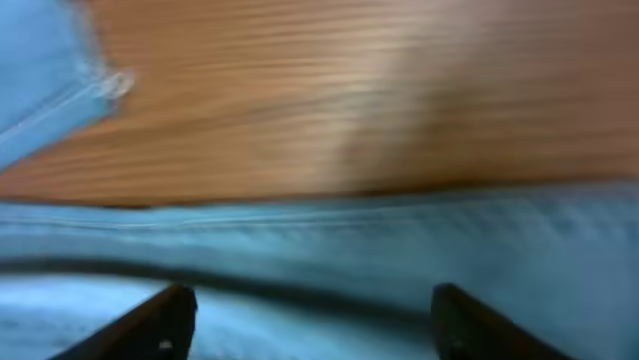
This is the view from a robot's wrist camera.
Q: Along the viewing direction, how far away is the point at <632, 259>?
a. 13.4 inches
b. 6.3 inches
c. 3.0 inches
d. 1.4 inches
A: b
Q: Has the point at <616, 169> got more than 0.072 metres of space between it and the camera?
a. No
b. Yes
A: b
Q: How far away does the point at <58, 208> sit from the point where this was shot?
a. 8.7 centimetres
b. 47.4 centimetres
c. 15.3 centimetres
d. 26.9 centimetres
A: d
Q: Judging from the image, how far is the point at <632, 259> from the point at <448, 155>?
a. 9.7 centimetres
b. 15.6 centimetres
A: a
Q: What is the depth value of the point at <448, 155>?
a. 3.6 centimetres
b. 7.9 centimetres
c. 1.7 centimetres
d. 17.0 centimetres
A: d
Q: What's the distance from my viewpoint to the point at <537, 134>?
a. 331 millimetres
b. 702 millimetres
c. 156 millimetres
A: c
